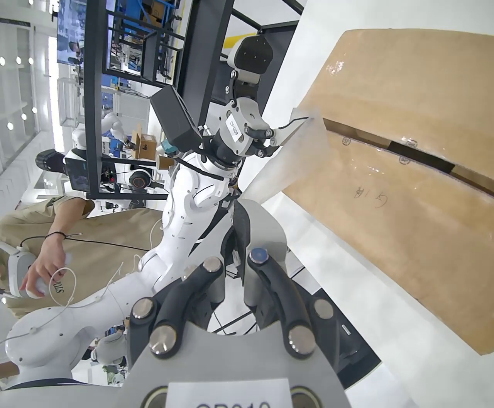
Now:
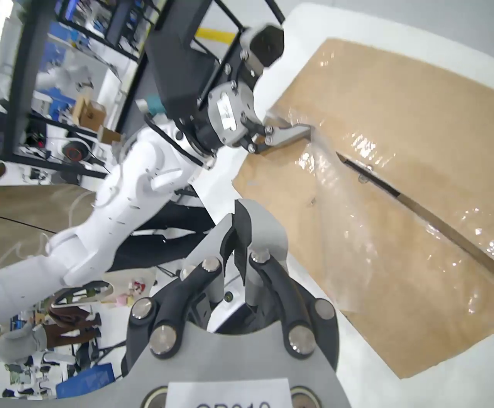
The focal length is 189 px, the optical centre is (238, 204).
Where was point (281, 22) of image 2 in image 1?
[300, 12]
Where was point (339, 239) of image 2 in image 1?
[397, 222]
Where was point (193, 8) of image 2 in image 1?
[213, 29]
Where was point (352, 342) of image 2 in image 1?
[432, 327]
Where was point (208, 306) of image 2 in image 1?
on the gripper
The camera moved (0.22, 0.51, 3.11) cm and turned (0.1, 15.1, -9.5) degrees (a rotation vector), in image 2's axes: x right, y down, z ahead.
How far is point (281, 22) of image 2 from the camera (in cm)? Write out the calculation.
Same point in image 1: (300, 12)
Lens distortion: too large to triangulate
Depth by eye ≈ 63.8 cm
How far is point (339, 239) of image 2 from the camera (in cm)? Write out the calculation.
Same point in image 1: (397, 222)
Lens distortion: too large to triangulate
Depth by eye ≈ 19.8 cm
